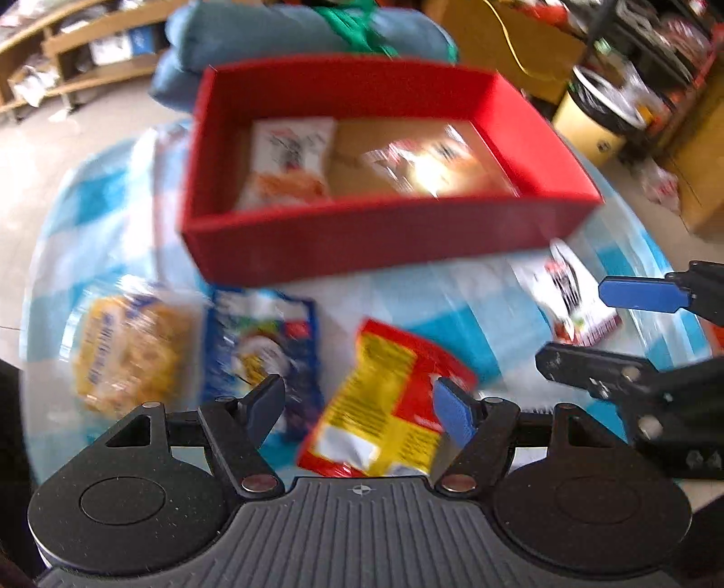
<question>If you measured straight from the white-red packet located at x=570, y=294 to the wrapped bun located at x=430, y=165 with a ruler, what would you get?</question>
<answer>Just about 14.3 centimetres.</answer>
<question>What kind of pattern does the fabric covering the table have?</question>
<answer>It has a checked pattern of blue and white.</answer>
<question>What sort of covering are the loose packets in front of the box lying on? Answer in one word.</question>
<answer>Cloth</answer>
<question>The white-orange packet located at x=290, y=163 closer than 10 centimetres to the lens? Reply YES or NO.</question>
<answer>NO</answer>
<question>how far between the yellow bin located at x=597, y=113 and the yellow snack bag located at x=127, y=348</question>
<answer>103.9 centimetres</answer>
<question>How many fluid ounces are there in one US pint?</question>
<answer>There are 16 US fluid ounces in one US pint.</answer>
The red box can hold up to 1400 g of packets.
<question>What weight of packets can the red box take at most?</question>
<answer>The red box can take at most 1400 g of packets.</answer>
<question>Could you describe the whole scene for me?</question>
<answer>A black gripper reaches over a table where several colourful packets are scattered in front of an open red box holding a couple more packets. Behind the table there are wooden shelves on the left, a rolled-up blue-grey bundle, and a bin with a liner on the right.</answer>
<question>I'd like the distance from the camera to the white-red packet located at x=570, y=294.</question>
<answer>22.2 centimetres or so.</answer>
